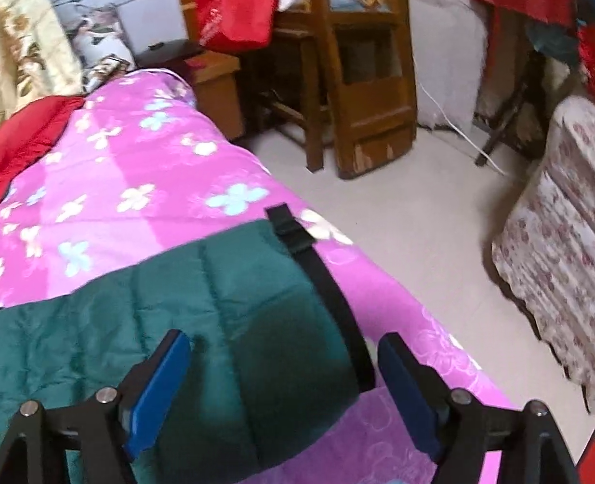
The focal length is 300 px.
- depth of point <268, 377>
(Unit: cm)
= 11.1
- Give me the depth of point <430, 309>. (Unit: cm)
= 64.0
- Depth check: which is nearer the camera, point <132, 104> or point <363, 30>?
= point <132, 104>
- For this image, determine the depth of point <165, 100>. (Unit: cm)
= 36.8
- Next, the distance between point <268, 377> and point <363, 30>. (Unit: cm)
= 94.5
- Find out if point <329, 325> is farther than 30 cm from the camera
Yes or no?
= No.
